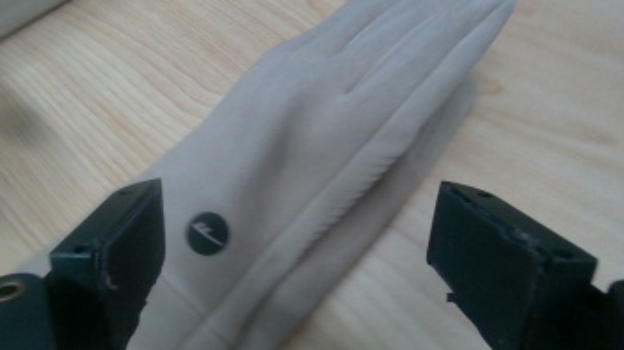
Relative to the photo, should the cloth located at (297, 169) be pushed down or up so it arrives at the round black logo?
down
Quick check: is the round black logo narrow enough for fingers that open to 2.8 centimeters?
yes
